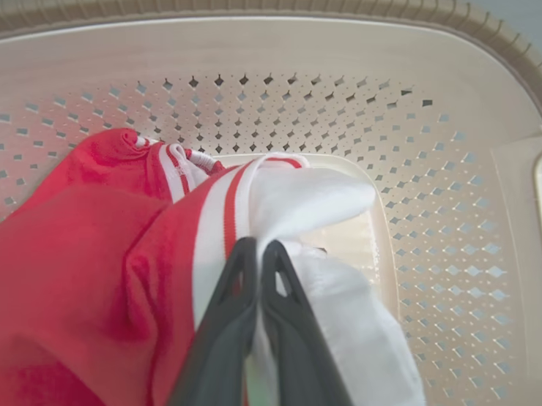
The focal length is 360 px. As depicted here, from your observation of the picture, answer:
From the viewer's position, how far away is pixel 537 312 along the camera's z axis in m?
0.131

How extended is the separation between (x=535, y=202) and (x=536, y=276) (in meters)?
0.028

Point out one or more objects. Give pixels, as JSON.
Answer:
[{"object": "clothes", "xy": [54, 277]}]

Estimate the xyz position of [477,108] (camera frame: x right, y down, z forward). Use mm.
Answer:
(83, -38, 144)

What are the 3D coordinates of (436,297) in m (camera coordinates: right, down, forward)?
(0.083, 0.048, 0.178)

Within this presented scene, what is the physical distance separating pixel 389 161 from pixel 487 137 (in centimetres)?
6.0

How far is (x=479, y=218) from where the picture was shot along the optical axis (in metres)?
0.152

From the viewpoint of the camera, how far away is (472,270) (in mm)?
158

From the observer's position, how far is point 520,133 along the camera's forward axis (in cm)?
13.1

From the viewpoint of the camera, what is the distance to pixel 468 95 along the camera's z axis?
0.146 meters

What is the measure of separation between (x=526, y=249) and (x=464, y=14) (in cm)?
9.1

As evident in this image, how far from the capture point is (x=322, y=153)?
0.239 m

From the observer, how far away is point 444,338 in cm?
16.9

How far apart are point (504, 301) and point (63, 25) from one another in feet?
0.656

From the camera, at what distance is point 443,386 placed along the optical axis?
0.163 metres
